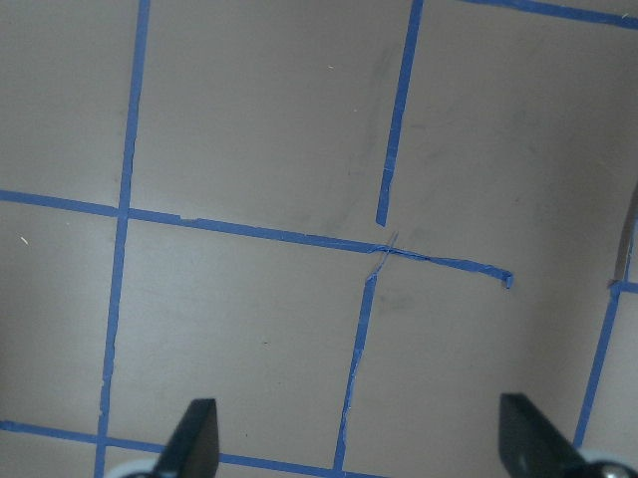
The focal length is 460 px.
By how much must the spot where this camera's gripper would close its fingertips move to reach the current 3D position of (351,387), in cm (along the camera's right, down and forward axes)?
(1.9, 9.0, 30.3)

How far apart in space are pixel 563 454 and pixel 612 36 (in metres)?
0.434

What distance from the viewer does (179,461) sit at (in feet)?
0.362

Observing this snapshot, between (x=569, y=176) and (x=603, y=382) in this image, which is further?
(x=603, y=382)

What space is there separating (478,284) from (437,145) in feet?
0.455

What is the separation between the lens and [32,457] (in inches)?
18.86

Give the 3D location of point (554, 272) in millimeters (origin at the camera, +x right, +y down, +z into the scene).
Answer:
(225, 31, 444)

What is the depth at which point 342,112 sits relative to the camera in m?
0.426

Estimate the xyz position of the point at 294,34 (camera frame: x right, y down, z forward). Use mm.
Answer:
(-23, -186, 417)

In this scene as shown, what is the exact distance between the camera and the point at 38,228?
44.5 centimetres

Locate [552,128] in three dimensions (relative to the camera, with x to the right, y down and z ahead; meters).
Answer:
(0.214, -0.103, 0.425)

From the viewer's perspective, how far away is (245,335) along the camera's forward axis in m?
0.457

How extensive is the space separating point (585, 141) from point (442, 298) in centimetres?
19.6

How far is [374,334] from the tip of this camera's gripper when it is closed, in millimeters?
299

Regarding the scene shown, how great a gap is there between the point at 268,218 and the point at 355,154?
101mm

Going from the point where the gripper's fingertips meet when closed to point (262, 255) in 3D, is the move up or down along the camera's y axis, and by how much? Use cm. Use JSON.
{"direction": "up", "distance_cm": 4.3}

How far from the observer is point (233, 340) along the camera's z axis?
45.8 cm

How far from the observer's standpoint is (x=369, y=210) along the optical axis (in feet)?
1.438

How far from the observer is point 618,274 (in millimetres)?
443

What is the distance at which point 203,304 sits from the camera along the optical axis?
453 mm

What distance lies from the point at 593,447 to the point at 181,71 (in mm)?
548

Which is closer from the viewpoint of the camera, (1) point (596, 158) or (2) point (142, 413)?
(1) point (596, 158)

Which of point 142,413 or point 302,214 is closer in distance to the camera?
point 302,214

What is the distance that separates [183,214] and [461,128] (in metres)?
0.271

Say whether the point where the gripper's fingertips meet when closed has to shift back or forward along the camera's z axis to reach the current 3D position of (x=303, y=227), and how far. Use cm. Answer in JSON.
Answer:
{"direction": "forward", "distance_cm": 28.1}
